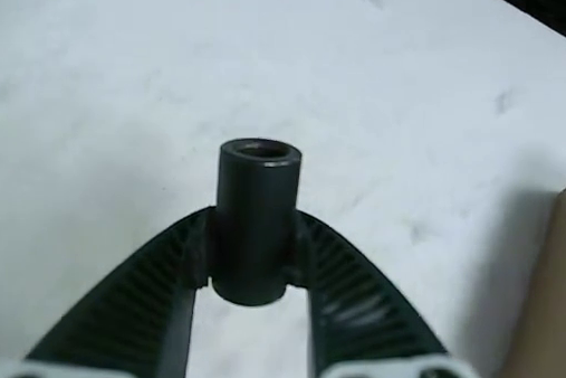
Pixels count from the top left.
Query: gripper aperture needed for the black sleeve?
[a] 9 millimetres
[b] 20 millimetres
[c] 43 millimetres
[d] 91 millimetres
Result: b
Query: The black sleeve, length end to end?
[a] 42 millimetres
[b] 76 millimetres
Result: a
